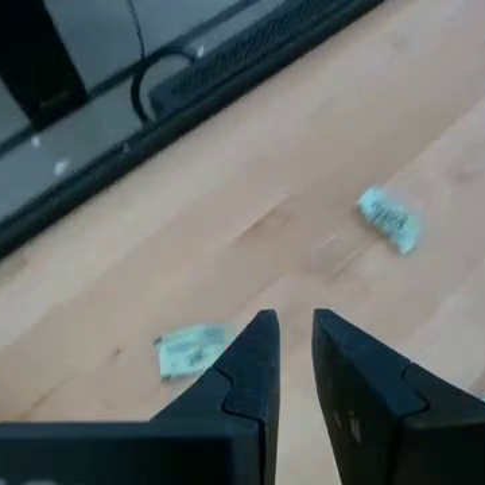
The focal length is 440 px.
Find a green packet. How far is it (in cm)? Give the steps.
Pixel: (385, 213)
Endpoints: (364, 192), (416, 242)
Span in pixels = sqrt((416 - 364)^2 + (242 - 192)^2) = 72 px
Physical span ≈ 5.5 cm
Depth = focal length * physical span / span in pixels = 440 * 5.5 / 72 = 33.6 cm
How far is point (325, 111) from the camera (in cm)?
40.1
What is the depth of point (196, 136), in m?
0.39
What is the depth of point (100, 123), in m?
1.62
